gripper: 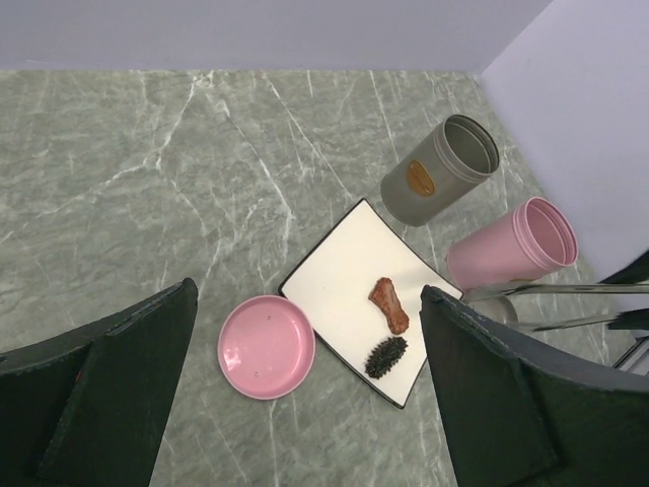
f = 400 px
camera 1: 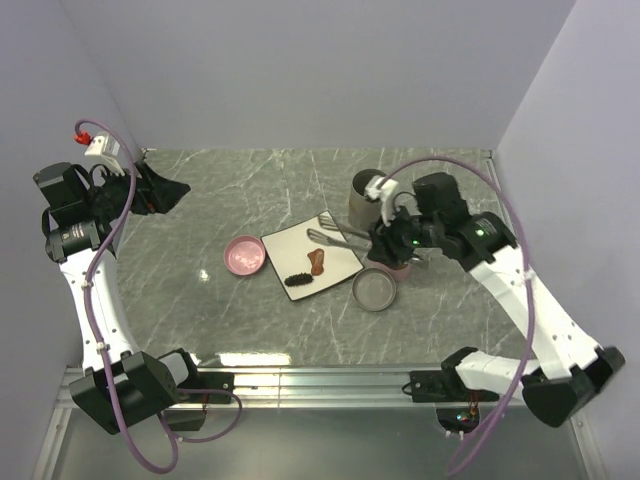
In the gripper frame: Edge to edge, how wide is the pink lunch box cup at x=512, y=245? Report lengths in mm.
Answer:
About 99 millimeters
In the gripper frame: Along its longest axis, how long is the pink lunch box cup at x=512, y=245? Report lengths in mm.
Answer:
About 189 millimeters
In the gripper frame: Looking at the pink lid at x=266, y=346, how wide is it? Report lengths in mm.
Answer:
About 111 millimeters
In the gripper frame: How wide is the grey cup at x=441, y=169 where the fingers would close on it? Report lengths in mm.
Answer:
About 97 millimeters
